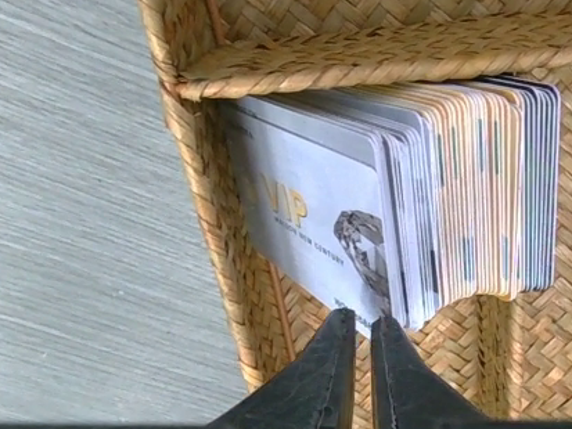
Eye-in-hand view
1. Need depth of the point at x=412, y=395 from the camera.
I'd say 0.086 meters.
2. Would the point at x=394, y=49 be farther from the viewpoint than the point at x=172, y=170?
No.
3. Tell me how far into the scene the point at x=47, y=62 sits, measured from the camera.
It's about 0.213 meters away.
